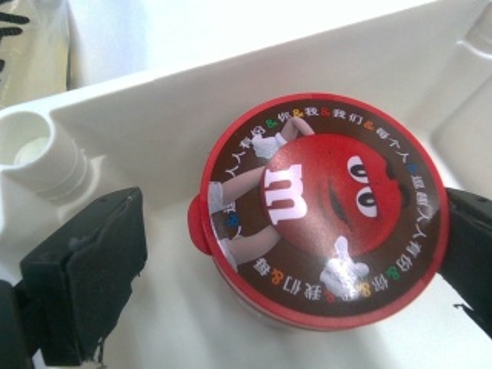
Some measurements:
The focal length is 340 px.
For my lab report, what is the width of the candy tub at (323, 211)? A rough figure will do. My estimate is 6 centimetres.
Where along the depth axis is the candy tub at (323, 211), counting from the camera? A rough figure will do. The candy tub at (323, 211) sits about 8 centimetres away.
